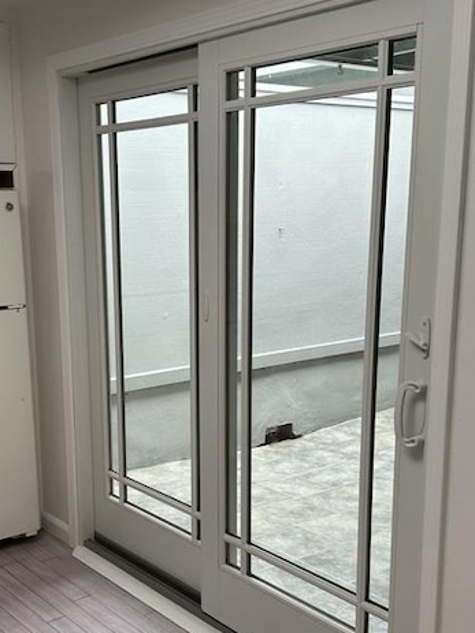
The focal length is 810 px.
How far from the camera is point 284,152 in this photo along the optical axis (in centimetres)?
256

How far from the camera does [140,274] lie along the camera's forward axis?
3270mm

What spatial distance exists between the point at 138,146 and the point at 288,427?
49.5 inches

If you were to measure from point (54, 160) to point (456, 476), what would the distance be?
219 centimetres

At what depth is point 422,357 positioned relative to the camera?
2165 millimetres

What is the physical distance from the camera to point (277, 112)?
256 cm

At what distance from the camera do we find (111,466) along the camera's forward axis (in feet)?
11.7

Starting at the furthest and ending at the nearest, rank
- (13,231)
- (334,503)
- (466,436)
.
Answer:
(13,231)
(334,503)
(466,436)

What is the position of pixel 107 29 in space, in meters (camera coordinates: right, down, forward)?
(-0.49, -1.06, 3.09)

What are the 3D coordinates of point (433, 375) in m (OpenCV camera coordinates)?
(0.50, 0.15, 2.10)

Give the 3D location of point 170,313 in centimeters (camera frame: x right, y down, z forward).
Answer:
(-26, -1, 314)

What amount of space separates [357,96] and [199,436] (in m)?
1.36

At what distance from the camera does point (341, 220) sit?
2.42 metres

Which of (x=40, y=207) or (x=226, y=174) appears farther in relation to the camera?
(x=40, y=207)

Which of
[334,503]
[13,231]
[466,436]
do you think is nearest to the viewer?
[466,436]

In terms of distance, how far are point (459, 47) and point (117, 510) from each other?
2381mm

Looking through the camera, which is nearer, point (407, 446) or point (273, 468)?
point (407, 446)

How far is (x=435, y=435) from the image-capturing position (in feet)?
6.91

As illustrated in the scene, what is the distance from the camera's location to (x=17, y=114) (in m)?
3.66

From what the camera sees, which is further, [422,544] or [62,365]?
[62,365]

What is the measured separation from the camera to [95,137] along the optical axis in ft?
11.1

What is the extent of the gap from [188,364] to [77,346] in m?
0.71

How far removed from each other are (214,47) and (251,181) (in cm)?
44
